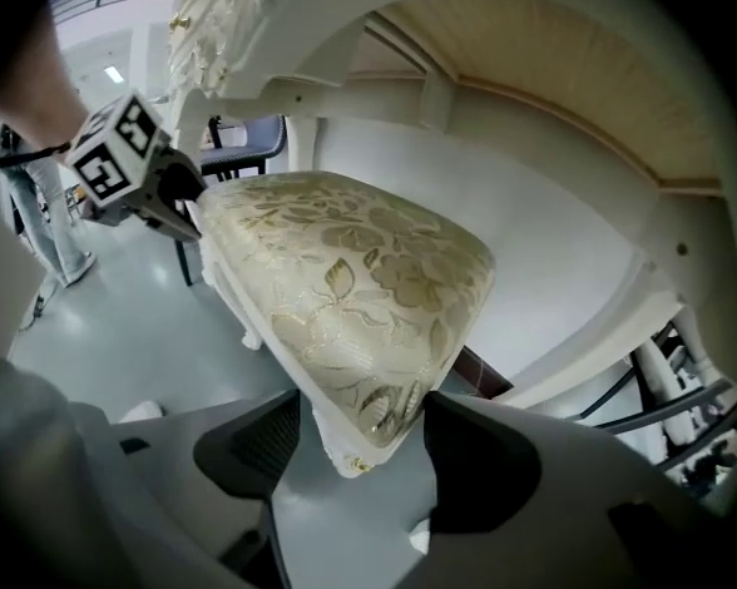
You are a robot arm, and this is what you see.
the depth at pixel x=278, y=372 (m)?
0.404 metres
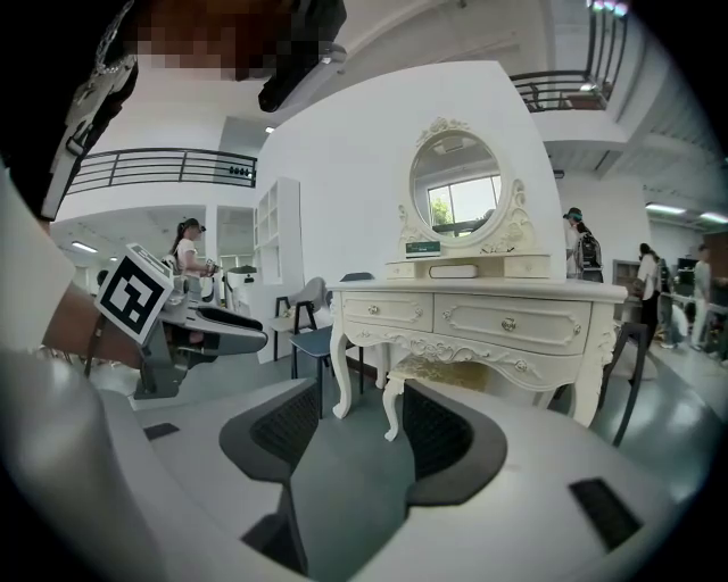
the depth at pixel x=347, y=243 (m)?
1.163 metres
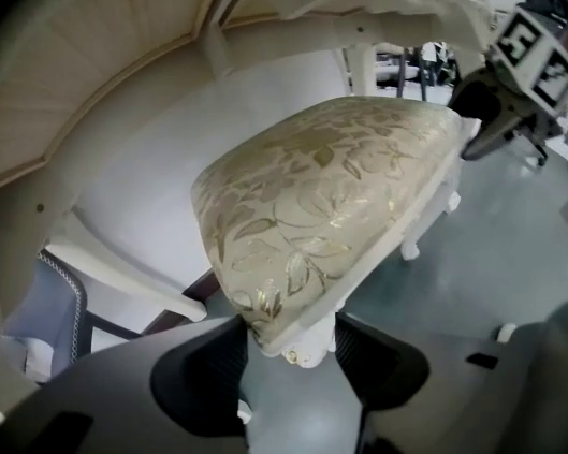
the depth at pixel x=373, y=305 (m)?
0.340 metres
